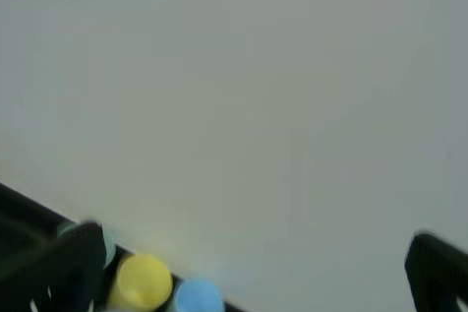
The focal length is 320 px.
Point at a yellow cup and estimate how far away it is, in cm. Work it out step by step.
Pixel: (142, 284)
Opposite edges: (116, 277), (171, 293)
Size in the image = sqrt((171 - 116)^2 + (293 - 277)^2) = 57 px
Actual size ≈ 7.6 cm
Depth = focal length * actual size / size in the image = 320 * 7.6 / 57 = 42.7 cm
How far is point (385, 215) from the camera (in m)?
0.42
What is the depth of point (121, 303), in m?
0.40
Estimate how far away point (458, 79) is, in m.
0.36
